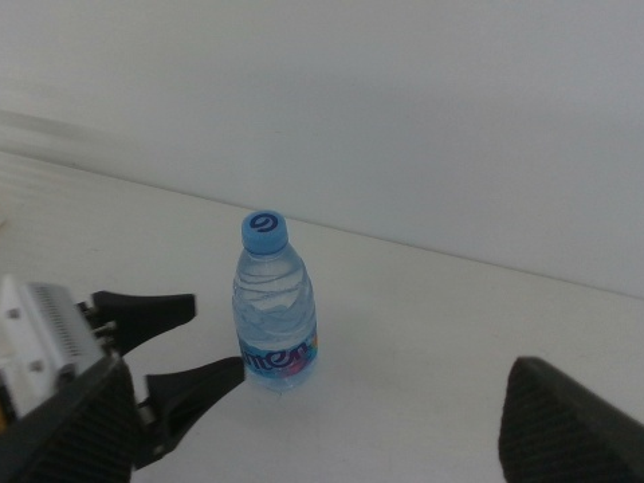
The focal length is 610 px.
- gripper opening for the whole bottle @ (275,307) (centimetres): 6.2
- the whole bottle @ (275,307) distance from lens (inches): 17.4
